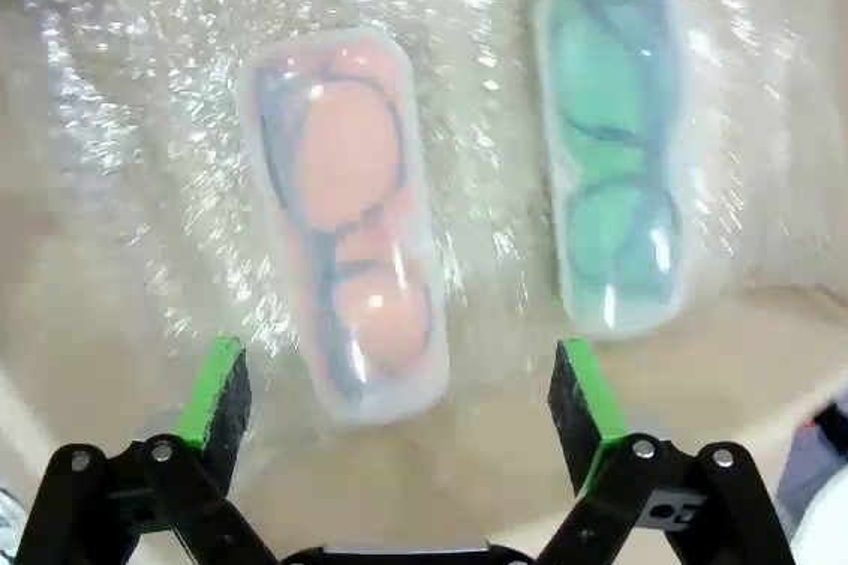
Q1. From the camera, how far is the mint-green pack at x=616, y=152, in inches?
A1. 8.0

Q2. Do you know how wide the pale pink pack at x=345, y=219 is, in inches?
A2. 2.6

